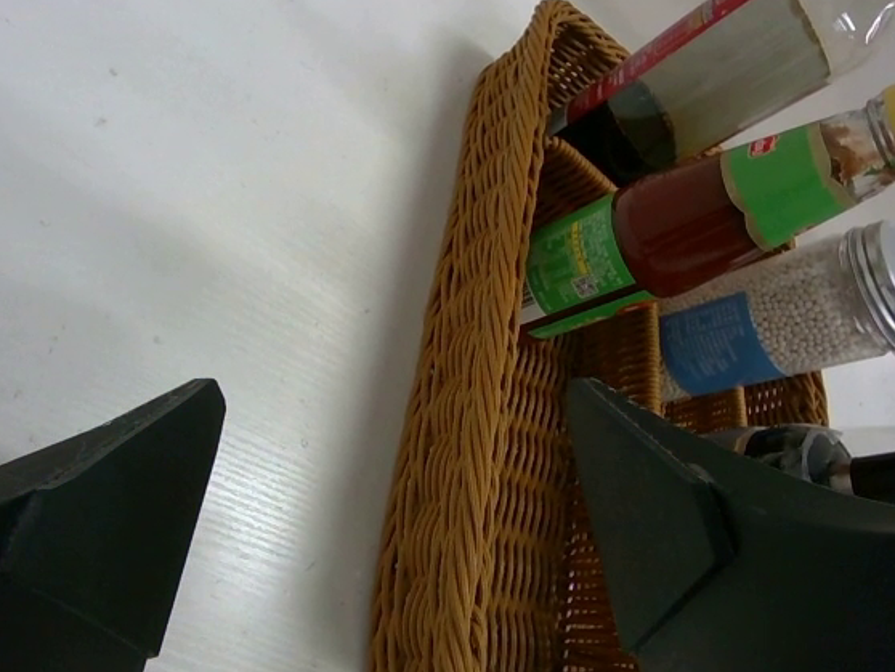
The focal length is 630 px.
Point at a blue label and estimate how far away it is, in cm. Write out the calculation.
Location: (714, 352)
Edges: (704, 305), (730, 387)
Size in the image = √((730 − 704)² + (387 − 305)²) = 86 px
Real size ≈ 4.6 cm
Depth = focal length × real size / size in the image = 630 × 4.6 / 86 = 33.7 cm
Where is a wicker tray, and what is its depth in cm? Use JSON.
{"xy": [481, 592], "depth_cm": 19.7}
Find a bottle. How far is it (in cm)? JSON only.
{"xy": [799, 20], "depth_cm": 26.1}
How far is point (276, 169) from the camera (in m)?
0.277
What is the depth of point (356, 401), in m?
0.265
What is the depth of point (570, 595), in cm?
28.3
